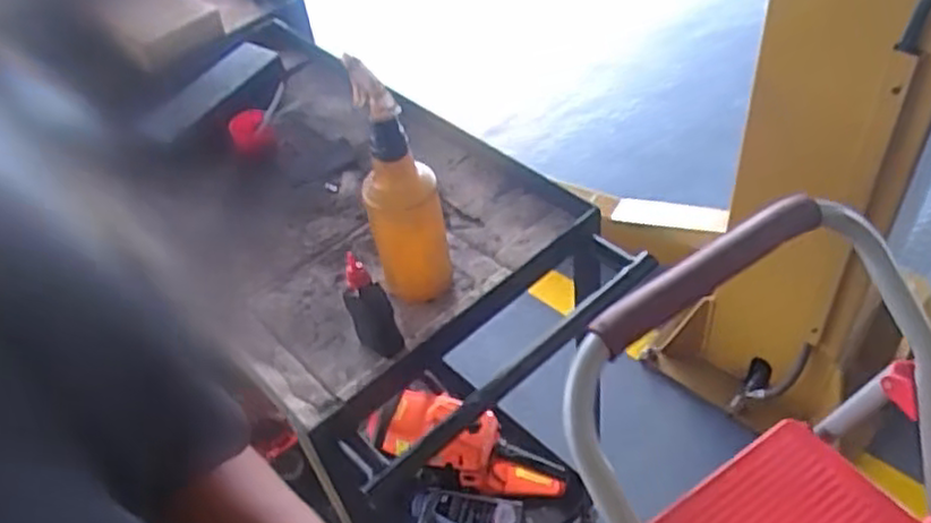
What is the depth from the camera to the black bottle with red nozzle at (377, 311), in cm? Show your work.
Opposite edges: (347, 251), (389, 358)
Physical size across the line of sight ≈ 12.8 cm
Size in the image = √((389 - 347)² + (358 - 251)²) = 115 px
Focal length ≈ 770 px
Distance from the camera = focal length · physical size / size in the image = 770 · 12.8 / 115 = 85.7 cm
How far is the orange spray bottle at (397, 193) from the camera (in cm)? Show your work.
Opposite edges: (358, 58), (408, 303)
Physical size across the line of sight ≈ 27.5 cm
Size in the image = √((408 - 358)² + (303 - 58)²) = 250 px
Distance from the camera = focal length · physical size / size in the image = 770 · 27.5 / 250 = 84.7 cm
